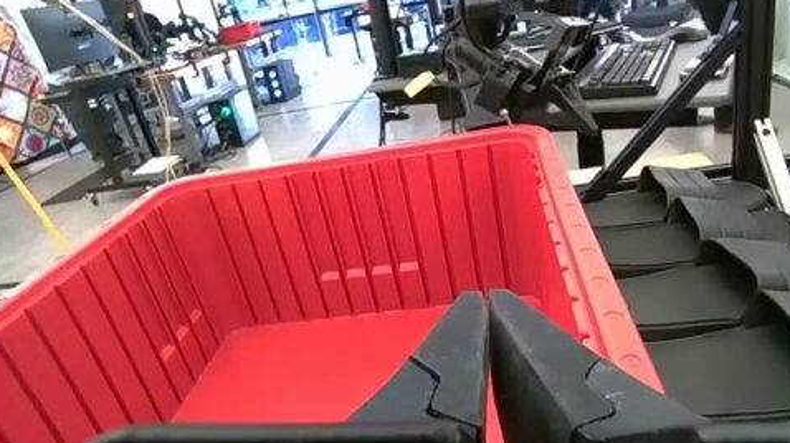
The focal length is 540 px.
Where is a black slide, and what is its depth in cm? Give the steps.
Position in the image: (632, 209)
Edge pixels: (593, 202), (746, 182)
Apparent size = √((746 - 593)² + (202 - 182)²) = 154 px
True size ≈ 20.8 cm
Depth = focal length · true size / apparent size = 540 · 20.8 / 154 = 72.9 cm
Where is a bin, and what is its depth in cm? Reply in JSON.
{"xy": [275, 271], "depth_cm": 64.4}
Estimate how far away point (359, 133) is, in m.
4.603
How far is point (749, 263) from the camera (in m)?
0.503
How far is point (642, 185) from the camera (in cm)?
76.8
